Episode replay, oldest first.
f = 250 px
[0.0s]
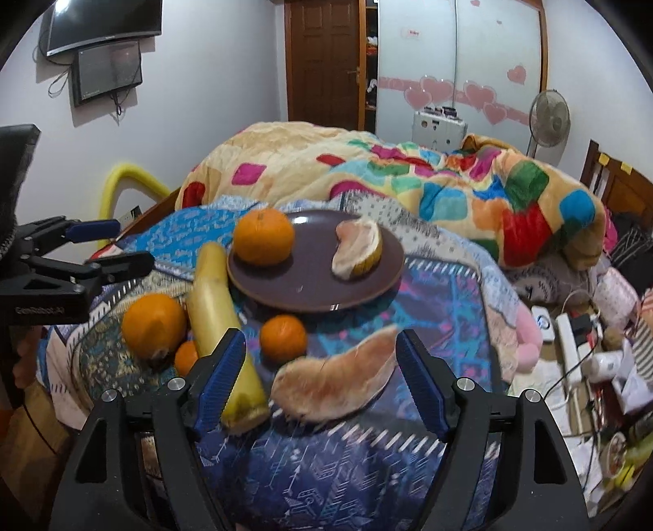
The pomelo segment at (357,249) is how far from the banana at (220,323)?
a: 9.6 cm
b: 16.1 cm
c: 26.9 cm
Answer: b
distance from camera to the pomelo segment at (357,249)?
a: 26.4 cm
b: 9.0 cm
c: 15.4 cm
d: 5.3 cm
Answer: a
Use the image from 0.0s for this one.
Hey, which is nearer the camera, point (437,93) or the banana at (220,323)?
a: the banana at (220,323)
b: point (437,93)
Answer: a
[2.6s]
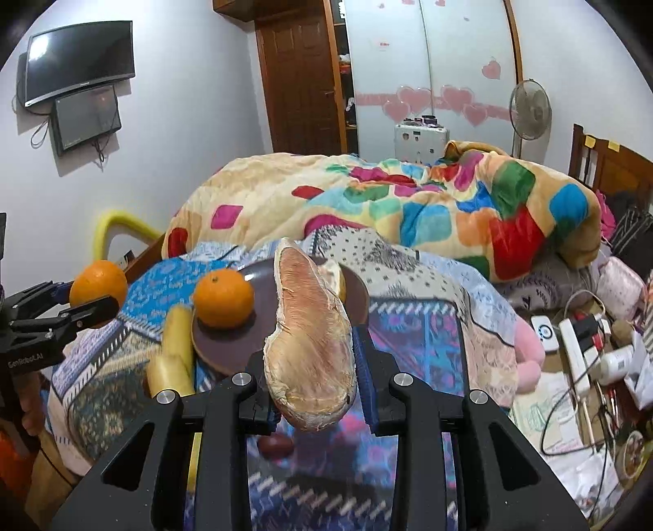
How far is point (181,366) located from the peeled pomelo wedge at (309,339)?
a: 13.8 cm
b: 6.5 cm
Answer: a
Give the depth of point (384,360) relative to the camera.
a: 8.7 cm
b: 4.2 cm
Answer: a
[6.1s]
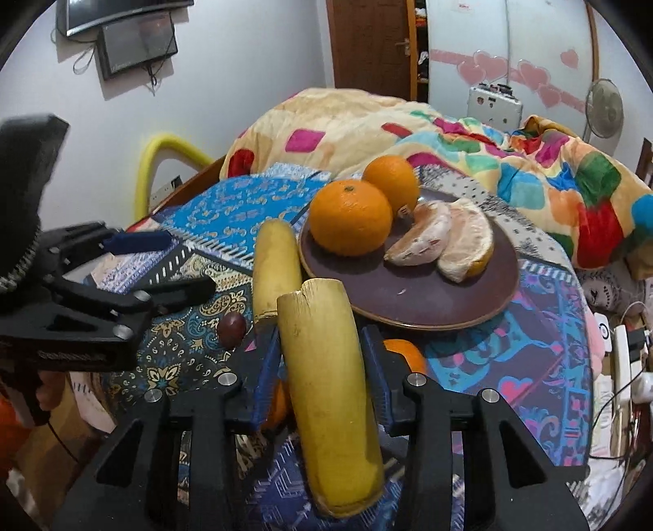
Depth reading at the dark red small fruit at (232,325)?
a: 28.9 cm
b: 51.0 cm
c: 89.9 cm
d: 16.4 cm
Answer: d
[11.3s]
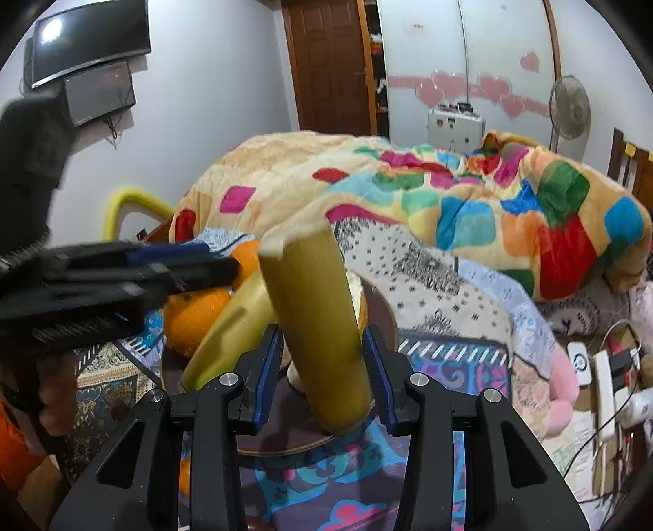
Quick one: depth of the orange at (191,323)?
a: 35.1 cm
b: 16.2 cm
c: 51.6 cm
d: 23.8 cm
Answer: b
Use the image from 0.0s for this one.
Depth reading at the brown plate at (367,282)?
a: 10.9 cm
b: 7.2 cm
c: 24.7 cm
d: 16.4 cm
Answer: c
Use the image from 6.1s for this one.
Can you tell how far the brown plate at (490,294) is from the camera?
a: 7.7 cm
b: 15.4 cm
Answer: b
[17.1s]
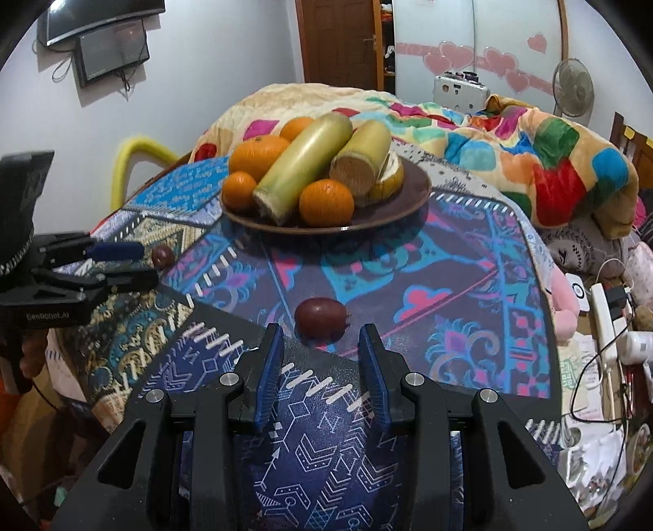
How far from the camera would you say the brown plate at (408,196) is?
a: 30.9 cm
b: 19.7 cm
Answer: b
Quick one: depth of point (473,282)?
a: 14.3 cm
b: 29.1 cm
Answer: a
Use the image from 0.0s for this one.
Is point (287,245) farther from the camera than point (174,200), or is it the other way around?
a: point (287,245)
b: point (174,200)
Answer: b
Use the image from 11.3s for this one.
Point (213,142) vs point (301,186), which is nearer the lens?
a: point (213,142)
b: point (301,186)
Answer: b
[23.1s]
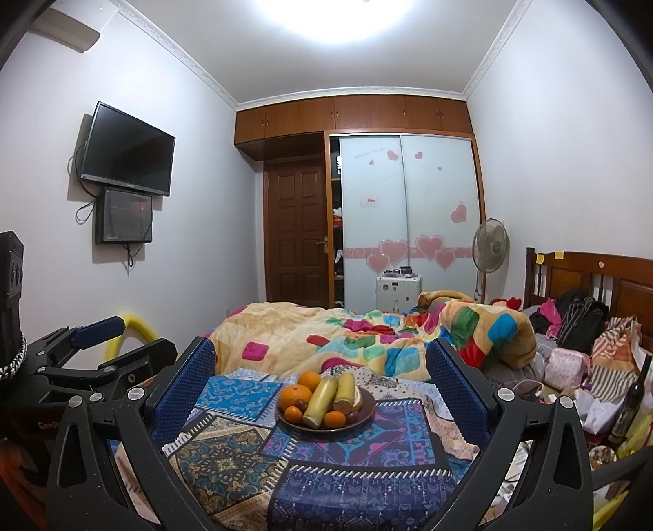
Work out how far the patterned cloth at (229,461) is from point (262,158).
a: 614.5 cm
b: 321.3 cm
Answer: b
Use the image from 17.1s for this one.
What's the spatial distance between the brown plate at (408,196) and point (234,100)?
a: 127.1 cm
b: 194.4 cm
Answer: b
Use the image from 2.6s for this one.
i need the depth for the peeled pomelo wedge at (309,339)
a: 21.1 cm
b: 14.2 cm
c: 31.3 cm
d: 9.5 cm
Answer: d
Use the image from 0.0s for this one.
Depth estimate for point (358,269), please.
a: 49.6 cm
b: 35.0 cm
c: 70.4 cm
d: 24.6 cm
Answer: d
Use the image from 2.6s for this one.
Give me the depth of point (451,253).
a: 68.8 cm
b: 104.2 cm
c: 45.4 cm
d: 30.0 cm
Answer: c
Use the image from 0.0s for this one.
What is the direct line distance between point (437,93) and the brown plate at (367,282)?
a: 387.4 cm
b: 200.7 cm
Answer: b
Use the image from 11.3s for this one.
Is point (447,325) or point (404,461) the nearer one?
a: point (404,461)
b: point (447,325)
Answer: a
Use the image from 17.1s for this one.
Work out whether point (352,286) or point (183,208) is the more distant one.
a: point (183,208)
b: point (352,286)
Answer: a
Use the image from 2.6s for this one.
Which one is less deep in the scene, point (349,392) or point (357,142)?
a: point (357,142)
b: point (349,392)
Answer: b
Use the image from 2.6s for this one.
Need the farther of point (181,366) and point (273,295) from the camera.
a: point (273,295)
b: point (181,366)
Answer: a
